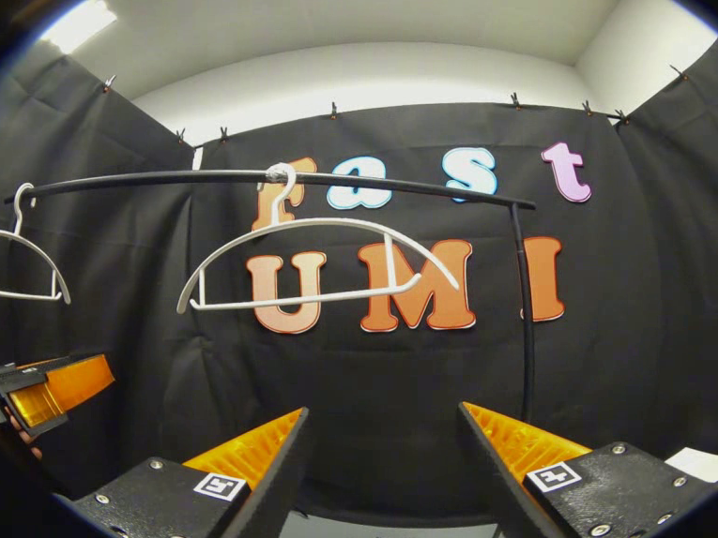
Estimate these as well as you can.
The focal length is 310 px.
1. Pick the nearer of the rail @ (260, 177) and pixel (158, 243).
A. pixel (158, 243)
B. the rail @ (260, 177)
B
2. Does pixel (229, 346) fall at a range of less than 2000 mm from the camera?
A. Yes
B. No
A
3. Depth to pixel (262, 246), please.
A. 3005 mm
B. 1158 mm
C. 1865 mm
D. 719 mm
B
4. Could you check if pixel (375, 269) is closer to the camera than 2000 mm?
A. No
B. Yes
B
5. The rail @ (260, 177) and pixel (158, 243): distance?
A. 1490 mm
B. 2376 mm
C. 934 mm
C
